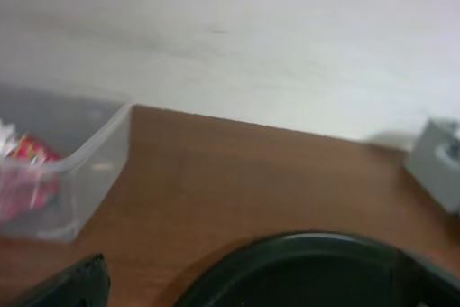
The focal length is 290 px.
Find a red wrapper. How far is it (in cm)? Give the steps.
Location: (18, 189)
Edges: (4, 167), (43, 205)
Apparent size = √((43 - 4)² + (205 - 167)²) = 54 px
Actual size ≈ 4.6 cm
Depth = focal length · actual size / apparent size = 290 · 4.6 / 54 = 24.7 cm
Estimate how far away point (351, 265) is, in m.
0.33
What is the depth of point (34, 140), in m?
0.34
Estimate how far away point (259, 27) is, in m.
0.53
